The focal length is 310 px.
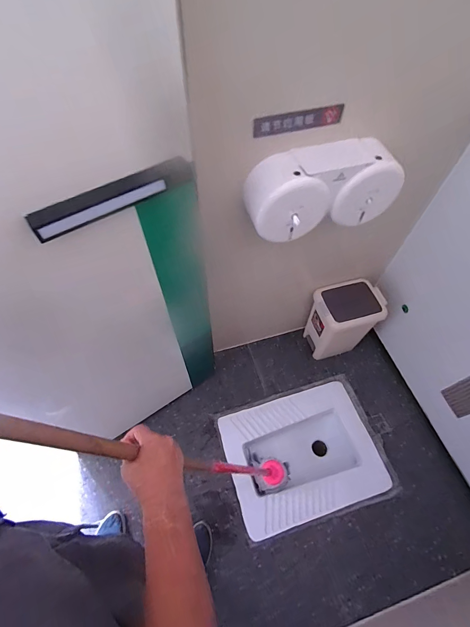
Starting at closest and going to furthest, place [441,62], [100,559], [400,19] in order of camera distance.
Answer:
[100,559]
[400,19]
[441,62]

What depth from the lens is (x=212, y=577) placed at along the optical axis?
1017mm

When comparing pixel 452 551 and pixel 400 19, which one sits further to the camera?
pixel 452 551

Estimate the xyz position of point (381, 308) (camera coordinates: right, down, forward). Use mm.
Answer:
(540, -17, 1161)

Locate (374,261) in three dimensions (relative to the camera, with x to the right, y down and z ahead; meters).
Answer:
(0.507, -0.190, 1.142)

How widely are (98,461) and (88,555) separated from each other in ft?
2.735

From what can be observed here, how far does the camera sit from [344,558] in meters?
1.039

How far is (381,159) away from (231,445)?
107.3 cm

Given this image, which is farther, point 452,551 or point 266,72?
point 452,551

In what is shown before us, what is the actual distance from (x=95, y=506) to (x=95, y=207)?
43.37 inches

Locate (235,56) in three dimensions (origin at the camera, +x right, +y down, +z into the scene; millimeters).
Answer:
(0, -398, 487)

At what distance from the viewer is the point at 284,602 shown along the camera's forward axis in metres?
0.984

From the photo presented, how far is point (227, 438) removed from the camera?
1.260 m

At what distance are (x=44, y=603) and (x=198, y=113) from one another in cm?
66.6

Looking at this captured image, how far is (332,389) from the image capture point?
141.5 cm

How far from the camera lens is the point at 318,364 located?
1.401 metres

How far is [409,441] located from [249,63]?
1345mm

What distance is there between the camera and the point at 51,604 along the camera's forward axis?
0.721ft

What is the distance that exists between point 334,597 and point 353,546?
6.04 inches

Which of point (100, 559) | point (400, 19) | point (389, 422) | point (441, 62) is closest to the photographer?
point (100, 559)

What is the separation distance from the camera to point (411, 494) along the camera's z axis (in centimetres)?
115.3

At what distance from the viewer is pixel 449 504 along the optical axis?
1.126 m

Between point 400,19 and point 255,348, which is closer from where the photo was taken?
point 400,19
